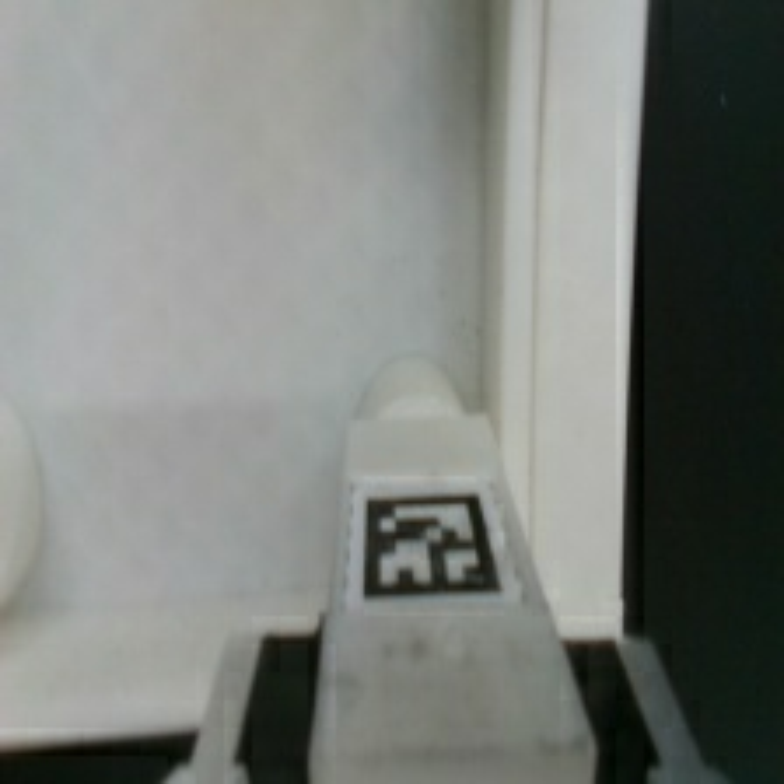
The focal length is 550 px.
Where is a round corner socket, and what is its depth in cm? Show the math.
Pixel: (414, 386)
Opposite edges: (369, 388), (449, 388)
Size in the image = 449 - 369 = 80 px
Actual size ≈ 2.1 cm
Distance from the camera = focal length × actual size / size in the image = 550 × 2.1 / 80 = 14.4 cm
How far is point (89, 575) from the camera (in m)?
0.150
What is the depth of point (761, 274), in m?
0.149
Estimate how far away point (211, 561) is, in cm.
15.1
